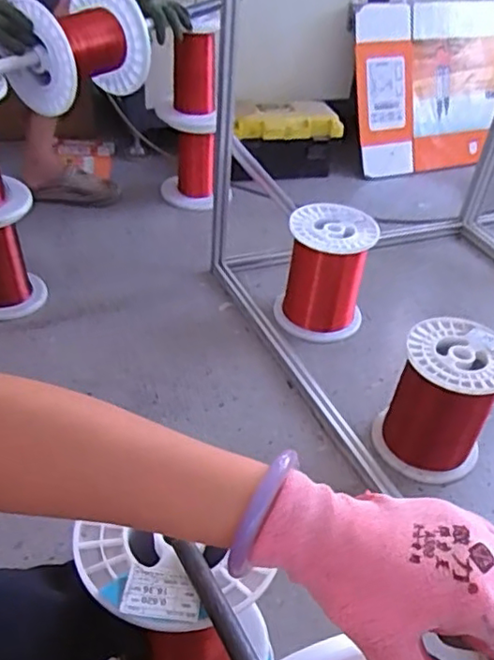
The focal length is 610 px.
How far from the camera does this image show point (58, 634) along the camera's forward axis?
1.350 ft

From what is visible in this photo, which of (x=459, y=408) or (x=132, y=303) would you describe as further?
(x=132, y=303)

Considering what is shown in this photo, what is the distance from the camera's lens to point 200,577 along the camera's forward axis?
43.8 cm

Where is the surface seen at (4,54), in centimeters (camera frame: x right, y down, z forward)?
(-45.8, -50.2, 129.1)

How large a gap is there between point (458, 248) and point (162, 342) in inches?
35.83

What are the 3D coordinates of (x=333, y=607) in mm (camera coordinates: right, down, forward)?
(40, 127, 257)

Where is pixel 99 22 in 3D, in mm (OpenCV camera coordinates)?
(-307, -624, 1442)

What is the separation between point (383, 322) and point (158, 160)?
3.204 feet

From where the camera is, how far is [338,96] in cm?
216.4

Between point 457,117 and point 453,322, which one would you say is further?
point 457,117

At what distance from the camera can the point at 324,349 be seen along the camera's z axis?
1.415m

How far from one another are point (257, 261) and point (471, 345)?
28.20 inches

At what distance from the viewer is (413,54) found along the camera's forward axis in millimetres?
2090

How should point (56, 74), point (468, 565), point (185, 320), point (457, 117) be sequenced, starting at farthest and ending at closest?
point (457, 117), point (185, 320), point (56, 74), point (468, 565)

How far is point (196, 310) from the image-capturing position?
4.834ft

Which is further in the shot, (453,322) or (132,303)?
(132,303)

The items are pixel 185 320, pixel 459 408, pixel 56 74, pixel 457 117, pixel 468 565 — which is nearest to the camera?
pixel 468 565

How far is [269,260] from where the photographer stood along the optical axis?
5.429 ft

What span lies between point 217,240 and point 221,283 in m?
0.121

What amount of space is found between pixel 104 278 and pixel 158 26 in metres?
0.563

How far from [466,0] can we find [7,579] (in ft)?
7.318

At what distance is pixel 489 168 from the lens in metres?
1.907

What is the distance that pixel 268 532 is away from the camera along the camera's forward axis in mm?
262
